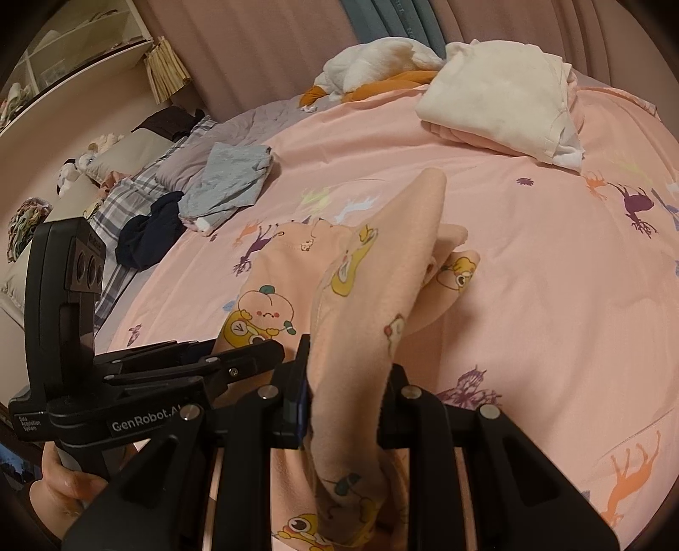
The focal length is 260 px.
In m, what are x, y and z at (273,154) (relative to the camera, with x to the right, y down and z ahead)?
(-0.172, -0.310, 0.587)

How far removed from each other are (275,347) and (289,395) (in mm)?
80

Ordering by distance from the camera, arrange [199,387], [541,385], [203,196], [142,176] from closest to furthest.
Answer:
[199,387]
[541,385]
[203,196]
[142,176]

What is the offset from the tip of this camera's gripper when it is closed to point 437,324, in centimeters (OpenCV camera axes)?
(8.1, 0.3, 8.1)

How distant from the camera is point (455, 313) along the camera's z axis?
0.21 m

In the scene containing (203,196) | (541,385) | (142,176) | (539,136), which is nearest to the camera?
(541,385)

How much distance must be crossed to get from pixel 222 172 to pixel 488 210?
2.055 ft

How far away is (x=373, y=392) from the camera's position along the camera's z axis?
68 mm

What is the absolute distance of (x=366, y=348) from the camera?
69 millimetres

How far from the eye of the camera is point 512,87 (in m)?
0.25

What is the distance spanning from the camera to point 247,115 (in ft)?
3.44

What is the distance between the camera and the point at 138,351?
14.0 centimetres

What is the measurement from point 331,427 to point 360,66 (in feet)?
2.53

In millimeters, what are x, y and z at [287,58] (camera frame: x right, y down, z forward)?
(-267, -1093, 930)

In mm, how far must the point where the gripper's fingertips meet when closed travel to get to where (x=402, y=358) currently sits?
93

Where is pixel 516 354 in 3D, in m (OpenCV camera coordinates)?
(0.134, 0.059, 0.162)

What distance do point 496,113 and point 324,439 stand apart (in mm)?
436

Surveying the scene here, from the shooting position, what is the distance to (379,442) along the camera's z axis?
0.219 ft

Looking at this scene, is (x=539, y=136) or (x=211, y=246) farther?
(x=211, y=246)

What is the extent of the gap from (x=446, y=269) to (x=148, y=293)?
2.113 ft

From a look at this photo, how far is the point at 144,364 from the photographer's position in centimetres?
12.8

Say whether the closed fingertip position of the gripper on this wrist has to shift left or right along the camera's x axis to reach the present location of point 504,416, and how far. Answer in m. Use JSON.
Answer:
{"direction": "right", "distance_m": 0.049}

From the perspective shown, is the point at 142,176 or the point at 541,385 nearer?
the point at 541,385

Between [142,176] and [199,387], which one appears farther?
[142,176]

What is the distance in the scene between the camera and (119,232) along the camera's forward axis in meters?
0.62

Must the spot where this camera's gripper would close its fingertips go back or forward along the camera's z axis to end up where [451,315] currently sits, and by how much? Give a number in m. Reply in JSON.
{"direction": "forward", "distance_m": 0.080}

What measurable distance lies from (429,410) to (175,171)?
995 millimetres
